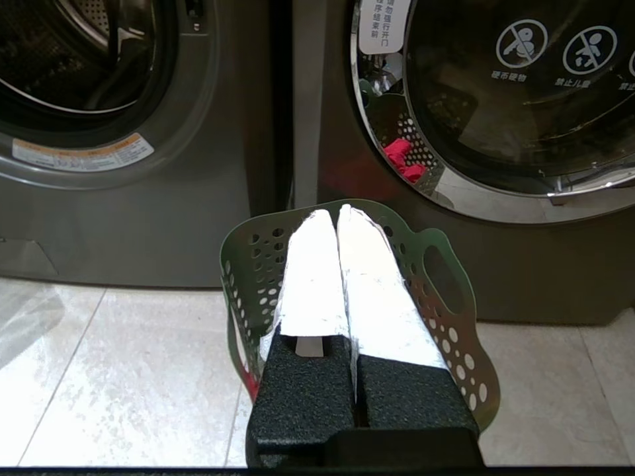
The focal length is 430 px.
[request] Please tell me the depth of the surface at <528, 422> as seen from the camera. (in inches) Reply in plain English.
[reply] The camera is separated from the surface at <528, 422> by 29.6 inches.
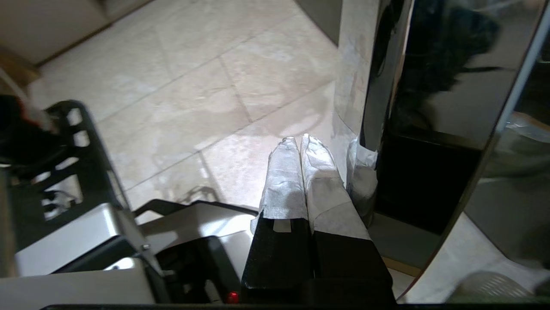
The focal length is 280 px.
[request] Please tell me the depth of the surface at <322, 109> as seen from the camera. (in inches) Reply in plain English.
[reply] The camera is separated from the surface at <322, 109> by 34.5 inches.
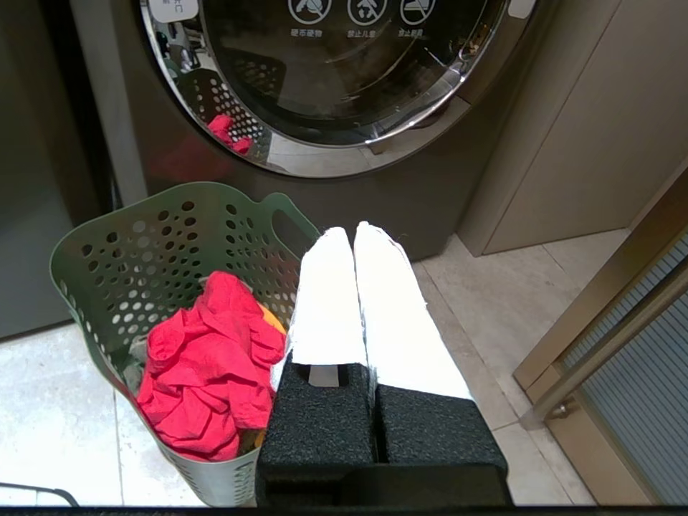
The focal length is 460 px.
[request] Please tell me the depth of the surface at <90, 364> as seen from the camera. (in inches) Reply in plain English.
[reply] The camera is separated from the surface at <90, 364> by 30.1 inches.
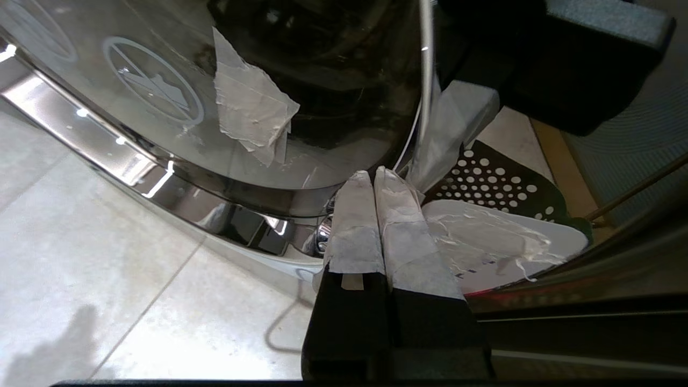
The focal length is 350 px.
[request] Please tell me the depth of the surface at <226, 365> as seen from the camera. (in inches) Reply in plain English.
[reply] The camera is separated from the surface at <226, 365> by 23.7 inches.
